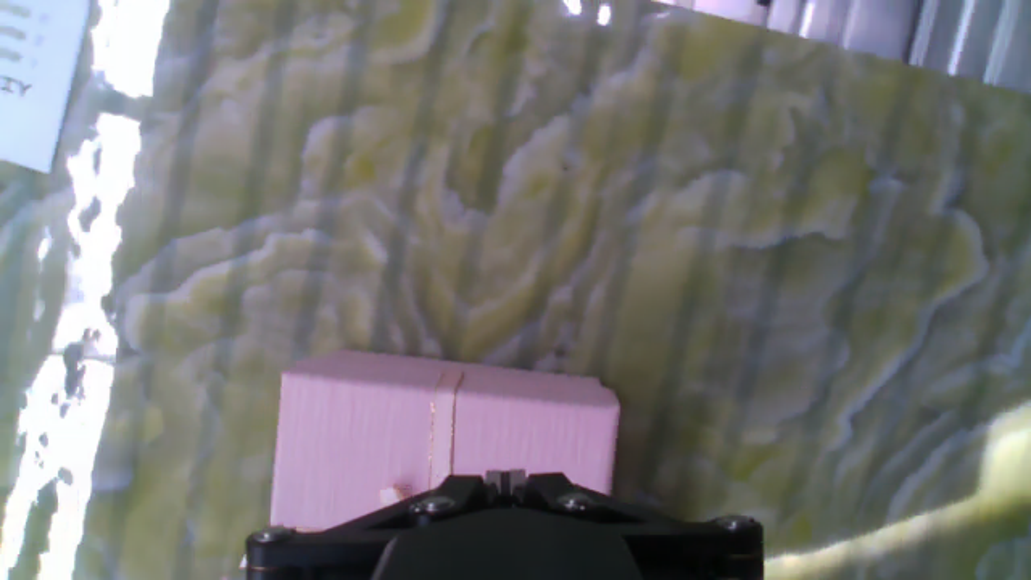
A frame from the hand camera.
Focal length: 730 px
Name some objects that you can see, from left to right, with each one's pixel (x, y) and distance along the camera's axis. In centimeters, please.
- white paper sheet: [41, 41]; 38.0 cm
- pink gift box: [355, 429]; 32.3 cm

